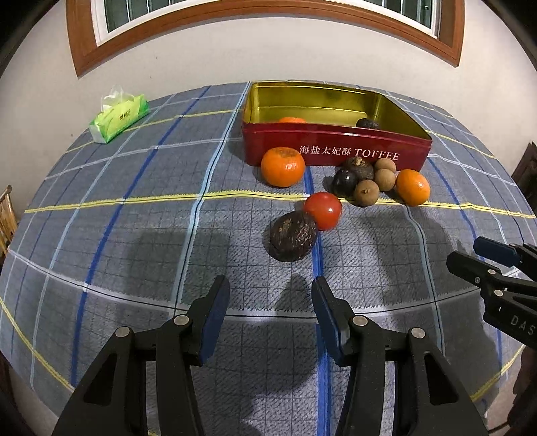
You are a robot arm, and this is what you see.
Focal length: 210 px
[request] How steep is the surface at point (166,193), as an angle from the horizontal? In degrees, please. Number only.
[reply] 0
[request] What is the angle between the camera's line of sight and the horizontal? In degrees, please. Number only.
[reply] 52
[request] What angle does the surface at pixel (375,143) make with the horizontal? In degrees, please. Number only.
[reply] 89
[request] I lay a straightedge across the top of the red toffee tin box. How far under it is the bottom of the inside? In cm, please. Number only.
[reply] 5
